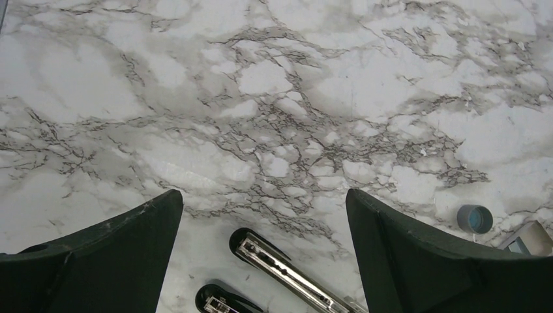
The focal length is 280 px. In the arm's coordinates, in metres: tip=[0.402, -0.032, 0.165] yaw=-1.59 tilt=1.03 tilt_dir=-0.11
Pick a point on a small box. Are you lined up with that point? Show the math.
Small box: pixel (531, 241)
Spot straight below the gripper: (250, 199)
Gap right in the image ≈ 0.332 m
Gap up in the image ≈ -0.052 m
Image right, in the arm's axes = (cos(yaw), sin(yaw)) = (cos(-1.59), sin(-1.59)) = (-0.019, -1.000)
Image up, in the arm's axes = (-sin(yaw), cos(yaw)) = (1.000, -0.019)
Move = gap right × image right + gap up × image up = 0.332 × (-0.019, -1.000) + (-0.052) × (1.000, -0.019) = (-0.058, -0.331) m
New position = tip + move = (0.402, -0.032) + (-0.058, -0.331) = (0.344, -0.363) m
Distance to move = √((-0.058)² + (-0.331)²) = 0.336 m
Lined up (within 0.02 m)? 0.336 ≥ 0.02, so no
